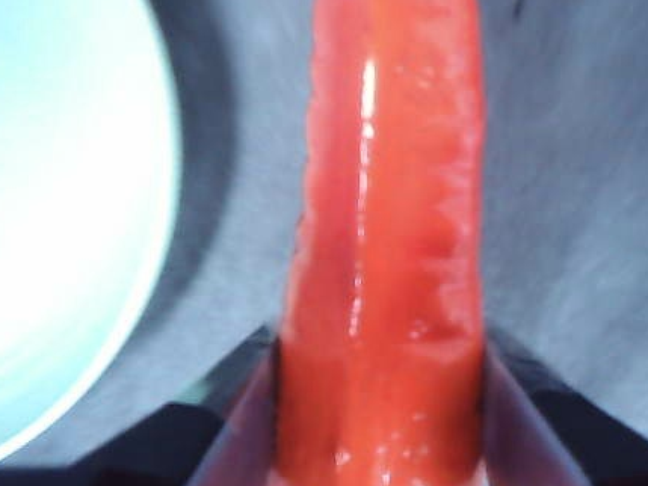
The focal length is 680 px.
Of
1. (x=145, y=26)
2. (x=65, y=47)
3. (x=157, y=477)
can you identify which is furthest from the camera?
(x=65, y=47)

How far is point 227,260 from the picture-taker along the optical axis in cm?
21.3

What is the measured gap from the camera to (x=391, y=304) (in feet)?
0.354

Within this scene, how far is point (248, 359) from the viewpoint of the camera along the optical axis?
116 mm

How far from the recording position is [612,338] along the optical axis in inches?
8.14

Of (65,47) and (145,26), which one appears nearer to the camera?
(145,26)

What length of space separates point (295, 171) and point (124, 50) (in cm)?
5.8

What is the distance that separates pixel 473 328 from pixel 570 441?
3.0 cm

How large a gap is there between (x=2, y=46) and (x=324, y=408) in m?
0.156

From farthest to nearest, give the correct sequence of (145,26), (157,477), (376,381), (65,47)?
(65,47) → (145,26) → (376,381) → (157,477)

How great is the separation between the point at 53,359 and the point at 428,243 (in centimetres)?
14.1

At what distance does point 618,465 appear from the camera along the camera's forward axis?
8.2cm

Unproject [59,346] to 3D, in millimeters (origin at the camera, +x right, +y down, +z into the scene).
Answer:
(-77, 30, 209)

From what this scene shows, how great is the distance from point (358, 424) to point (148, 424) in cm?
3.2

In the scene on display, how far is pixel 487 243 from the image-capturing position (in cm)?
20.6

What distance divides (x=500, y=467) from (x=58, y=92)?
162mm

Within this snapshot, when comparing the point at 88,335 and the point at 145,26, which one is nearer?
the point at 145,26

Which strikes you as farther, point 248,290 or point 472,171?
point 248,290

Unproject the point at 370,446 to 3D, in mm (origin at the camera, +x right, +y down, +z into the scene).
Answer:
(7, 32, 108)

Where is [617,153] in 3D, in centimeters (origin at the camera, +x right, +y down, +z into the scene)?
(8.8, -2.7, 19.8)

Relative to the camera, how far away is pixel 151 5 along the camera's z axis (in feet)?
0.664

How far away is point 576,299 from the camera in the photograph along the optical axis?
20.6 centimetres

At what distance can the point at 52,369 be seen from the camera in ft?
0.675
